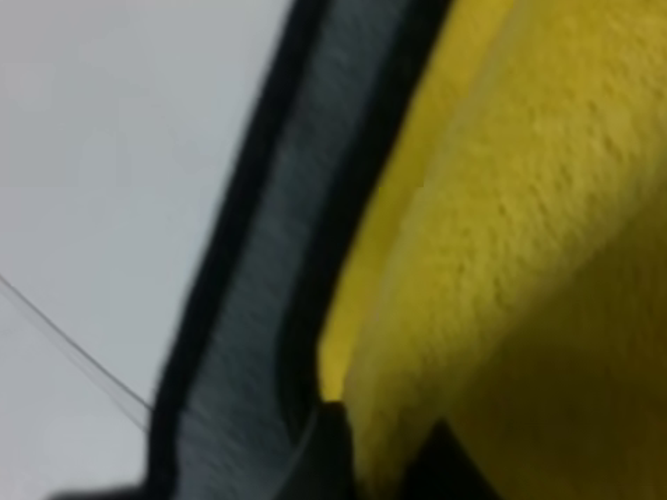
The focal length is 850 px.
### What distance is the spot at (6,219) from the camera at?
0.220 metres

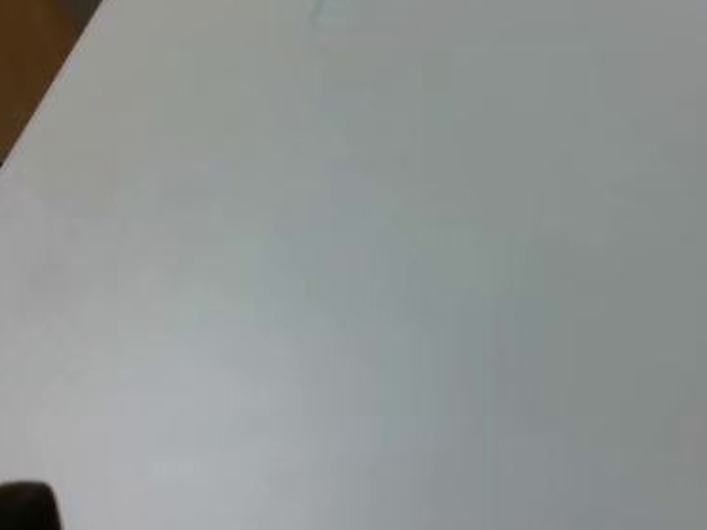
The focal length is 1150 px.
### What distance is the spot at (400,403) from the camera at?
0.368 metres

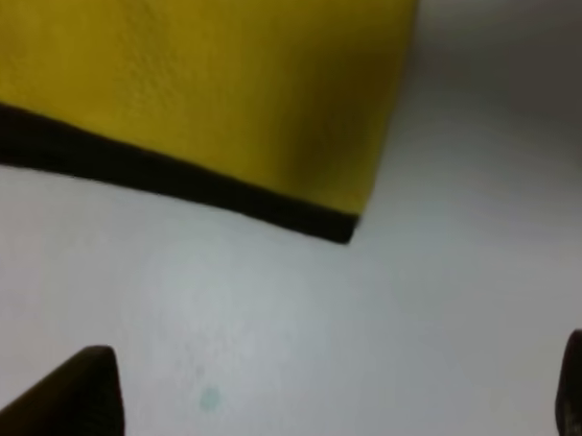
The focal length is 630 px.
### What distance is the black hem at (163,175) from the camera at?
0.192 metres

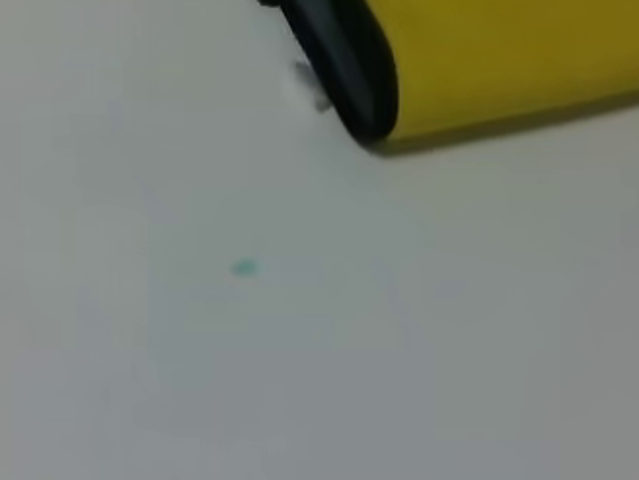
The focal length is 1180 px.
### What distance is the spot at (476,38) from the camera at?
0.480 metres

